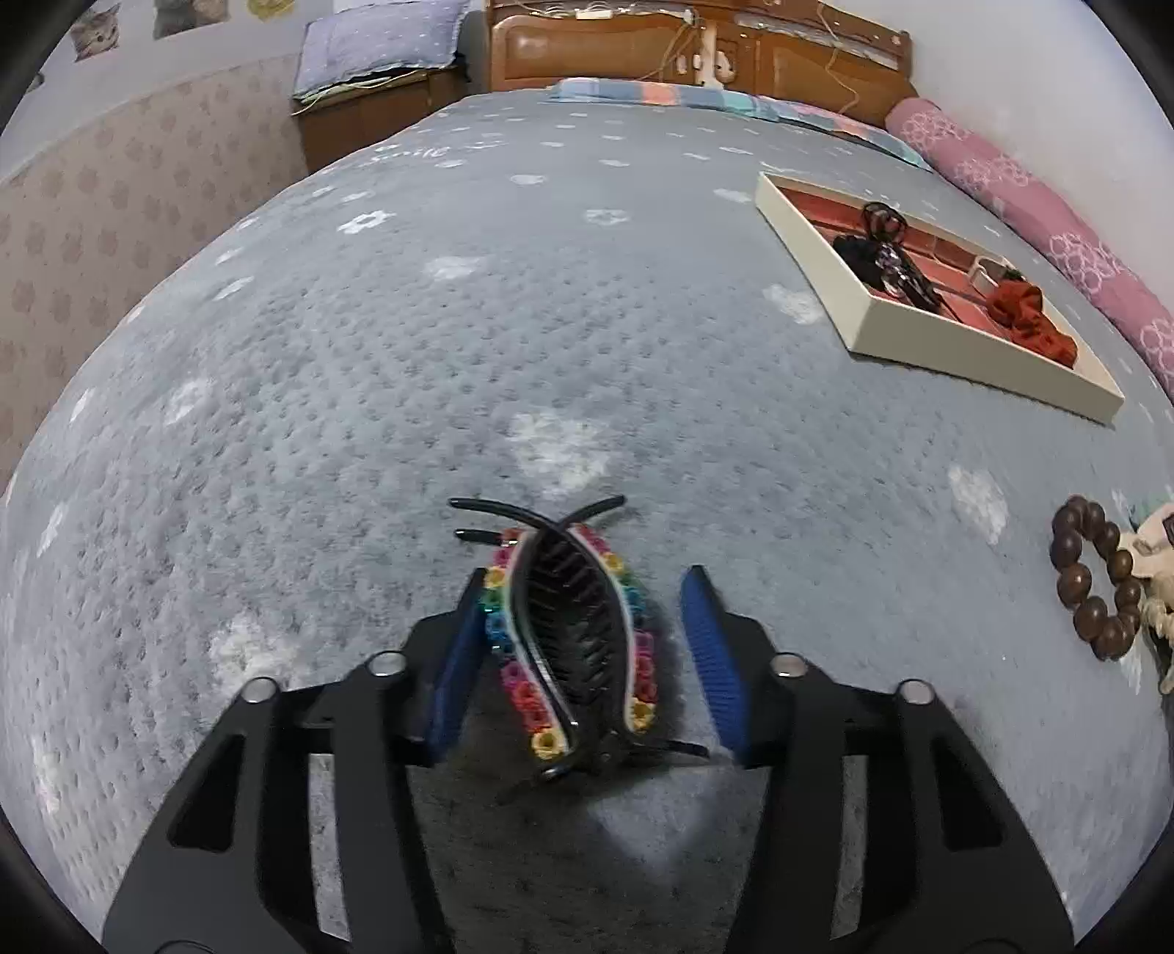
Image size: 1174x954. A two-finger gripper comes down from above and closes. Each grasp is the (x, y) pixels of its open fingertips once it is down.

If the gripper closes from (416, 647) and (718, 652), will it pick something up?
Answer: Yes

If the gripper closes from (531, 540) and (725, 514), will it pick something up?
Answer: No

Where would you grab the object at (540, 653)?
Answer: [[451, 647], [677, 610]]

